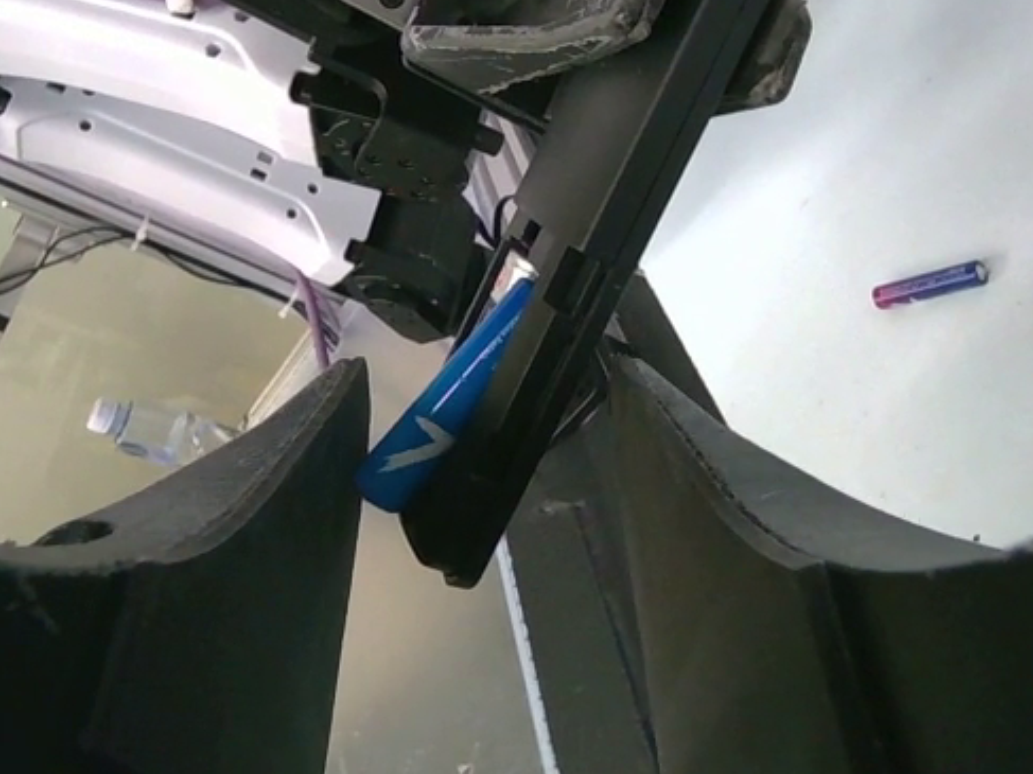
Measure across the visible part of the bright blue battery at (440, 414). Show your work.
Physical size ≈ 3.6 cm
Edges: (369, 501), (518, 322)
Apparent size = √((518 - 369)² + (501 - 322)²) = 233 px
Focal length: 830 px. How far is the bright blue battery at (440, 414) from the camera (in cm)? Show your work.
Depth = focal length × physical size / apparent size = 830 × 3.6 / 233 = 12.8 cm
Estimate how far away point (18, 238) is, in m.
0.772
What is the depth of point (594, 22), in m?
0.115
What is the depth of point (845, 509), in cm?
8.0
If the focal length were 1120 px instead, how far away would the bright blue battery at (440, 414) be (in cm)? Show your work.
Depth = focal length × physical size / apparent size = 1120 × 3.6 / 233 = 17.3 cm
